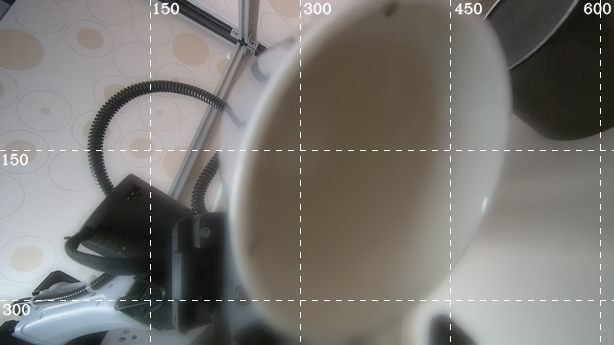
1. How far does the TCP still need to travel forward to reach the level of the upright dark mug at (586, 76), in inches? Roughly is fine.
4
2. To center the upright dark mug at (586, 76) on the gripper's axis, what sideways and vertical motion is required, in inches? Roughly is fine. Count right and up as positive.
(+6, +3)
